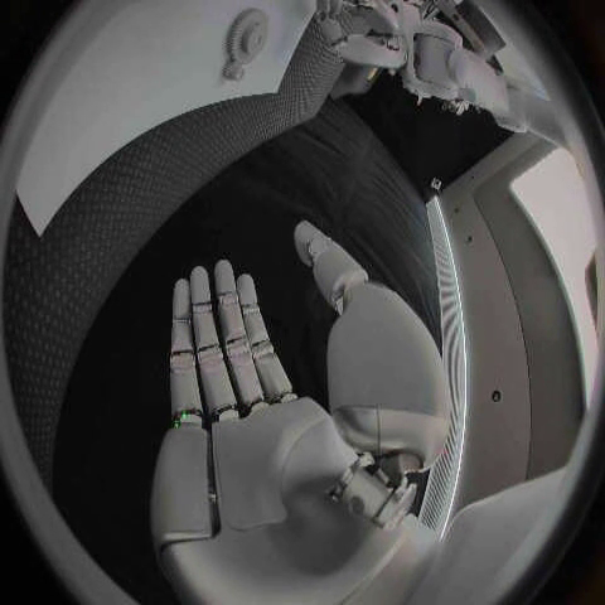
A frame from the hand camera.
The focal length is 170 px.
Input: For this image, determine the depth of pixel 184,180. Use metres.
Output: 0.200 m
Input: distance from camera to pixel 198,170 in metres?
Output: 0.216 m
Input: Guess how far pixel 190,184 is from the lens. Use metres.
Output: 0.219 m
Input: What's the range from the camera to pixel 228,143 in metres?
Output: 0.240 m
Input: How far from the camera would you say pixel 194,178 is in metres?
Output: 0.219 m
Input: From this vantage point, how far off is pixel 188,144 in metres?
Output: 0.159 m
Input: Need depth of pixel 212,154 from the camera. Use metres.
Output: 0.221 m
